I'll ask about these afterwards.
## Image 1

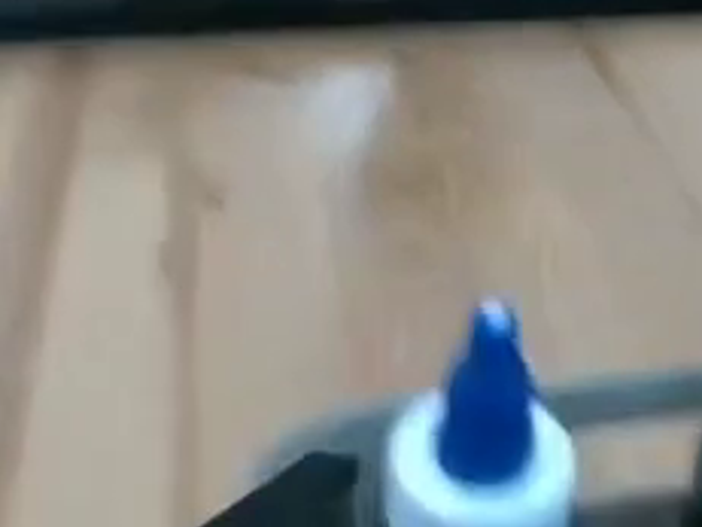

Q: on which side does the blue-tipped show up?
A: right
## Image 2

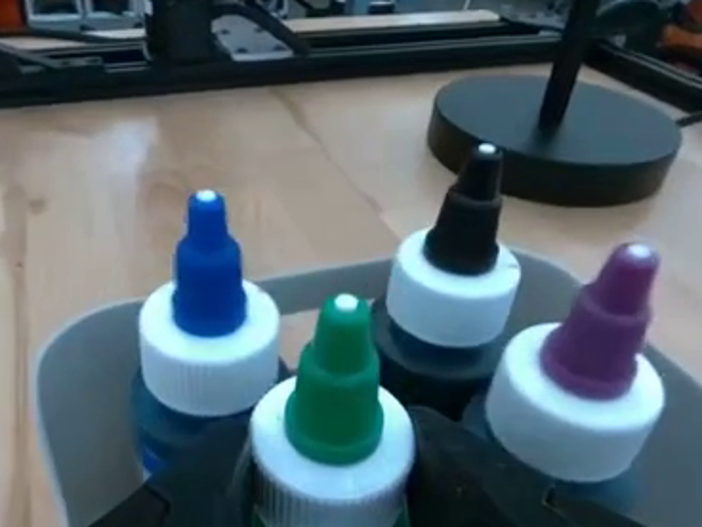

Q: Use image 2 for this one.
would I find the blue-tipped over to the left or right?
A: left
